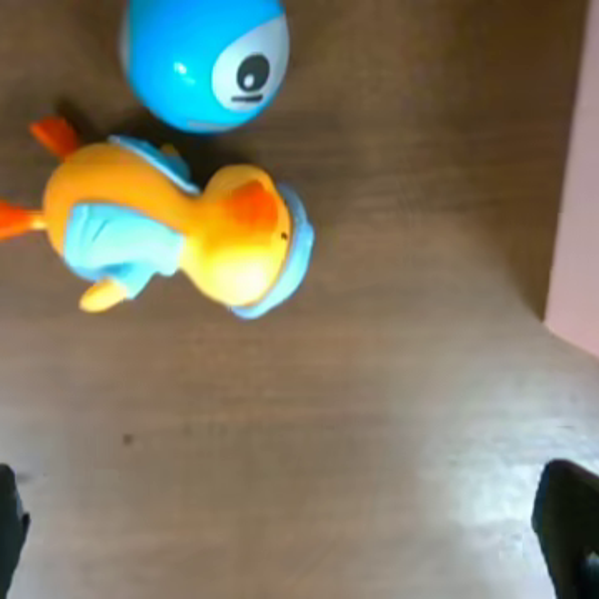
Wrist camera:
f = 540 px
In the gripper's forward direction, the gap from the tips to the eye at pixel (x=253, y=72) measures 4.9 inches.
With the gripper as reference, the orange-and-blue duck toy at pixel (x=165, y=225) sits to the left.
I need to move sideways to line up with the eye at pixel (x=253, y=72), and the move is 0.4 inches left.
